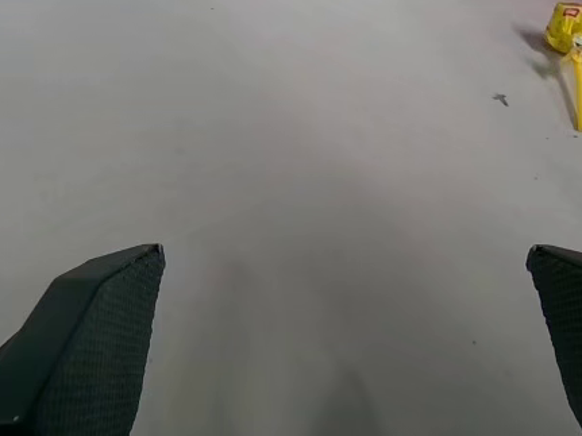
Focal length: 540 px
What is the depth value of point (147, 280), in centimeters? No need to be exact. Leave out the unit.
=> 10
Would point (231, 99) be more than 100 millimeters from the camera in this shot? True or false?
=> True
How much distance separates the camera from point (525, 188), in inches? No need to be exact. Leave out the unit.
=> 7
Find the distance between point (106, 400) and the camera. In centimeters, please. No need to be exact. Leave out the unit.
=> 7
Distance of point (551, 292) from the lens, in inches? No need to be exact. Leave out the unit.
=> 4
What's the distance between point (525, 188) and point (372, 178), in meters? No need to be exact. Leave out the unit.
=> 0.05
